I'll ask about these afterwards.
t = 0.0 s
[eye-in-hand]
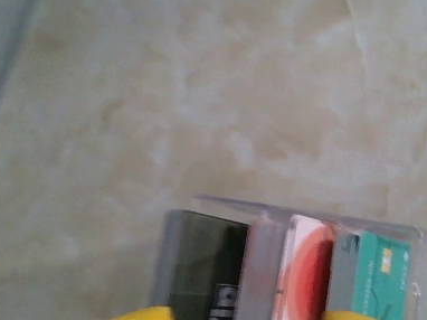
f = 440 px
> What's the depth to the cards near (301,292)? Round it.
0.18 m
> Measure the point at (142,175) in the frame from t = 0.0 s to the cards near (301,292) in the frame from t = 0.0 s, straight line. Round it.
0.15 m
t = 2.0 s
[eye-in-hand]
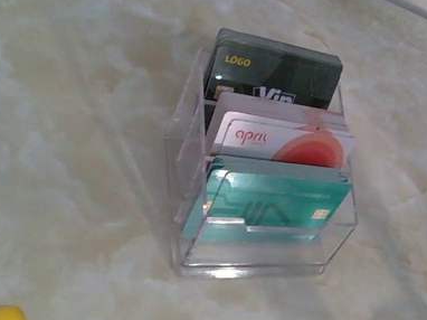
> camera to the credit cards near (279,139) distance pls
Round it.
0.25 m
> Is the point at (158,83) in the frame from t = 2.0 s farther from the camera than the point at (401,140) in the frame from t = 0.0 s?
Yes
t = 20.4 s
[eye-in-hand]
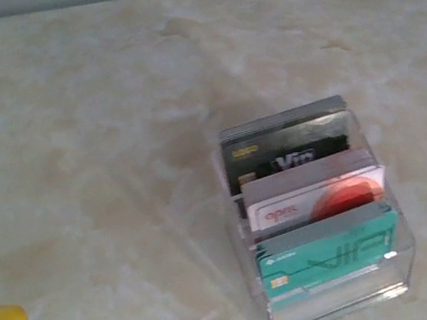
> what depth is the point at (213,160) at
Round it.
0.35 m
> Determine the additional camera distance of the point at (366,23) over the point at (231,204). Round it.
0.15 m
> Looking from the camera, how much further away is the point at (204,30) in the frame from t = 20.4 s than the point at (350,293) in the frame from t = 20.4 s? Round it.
0.15 m
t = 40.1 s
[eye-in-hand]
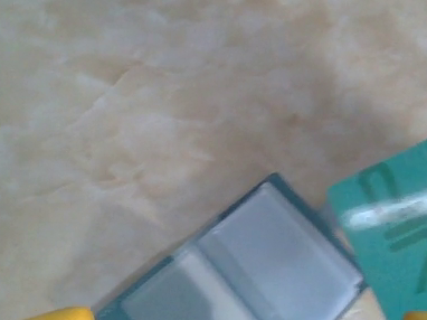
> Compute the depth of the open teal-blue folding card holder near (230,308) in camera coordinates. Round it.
0.26 m
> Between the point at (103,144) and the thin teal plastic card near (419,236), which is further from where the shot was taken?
The point at (103,144)
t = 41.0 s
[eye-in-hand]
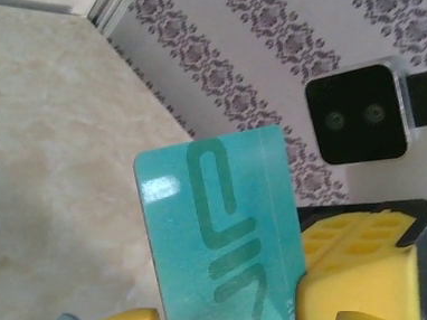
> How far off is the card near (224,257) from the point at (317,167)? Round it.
0.63 m
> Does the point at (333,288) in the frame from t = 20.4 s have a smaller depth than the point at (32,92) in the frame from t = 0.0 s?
Yes
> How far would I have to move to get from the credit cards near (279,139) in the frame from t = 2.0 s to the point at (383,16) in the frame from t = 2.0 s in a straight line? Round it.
0.33 m
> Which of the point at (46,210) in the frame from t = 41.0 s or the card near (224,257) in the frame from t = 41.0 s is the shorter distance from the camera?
The card near (224,257) in the frame from t = 41.0 s
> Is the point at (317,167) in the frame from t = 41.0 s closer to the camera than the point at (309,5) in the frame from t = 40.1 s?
No
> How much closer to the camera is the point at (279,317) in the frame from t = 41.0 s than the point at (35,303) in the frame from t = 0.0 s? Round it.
0.19 m
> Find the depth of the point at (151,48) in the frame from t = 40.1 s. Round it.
0.35 m
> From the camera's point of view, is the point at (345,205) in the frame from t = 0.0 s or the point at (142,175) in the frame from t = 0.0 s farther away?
The point at (142,175) in the frame from t = 0.0 s
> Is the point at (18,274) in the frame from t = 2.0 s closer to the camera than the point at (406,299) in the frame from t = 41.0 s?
No
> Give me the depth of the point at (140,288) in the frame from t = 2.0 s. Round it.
0.24 m
